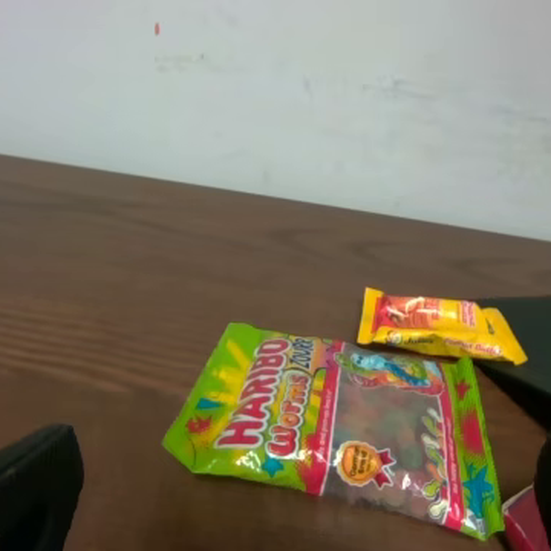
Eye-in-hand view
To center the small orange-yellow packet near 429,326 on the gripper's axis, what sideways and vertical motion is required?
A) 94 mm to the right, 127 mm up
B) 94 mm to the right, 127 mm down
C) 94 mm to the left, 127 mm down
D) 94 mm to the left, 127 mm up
B) 94 mm to the right, 127 mm down
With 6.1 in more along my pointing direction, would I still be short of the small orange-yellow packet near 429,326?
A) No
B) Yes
B) Yes
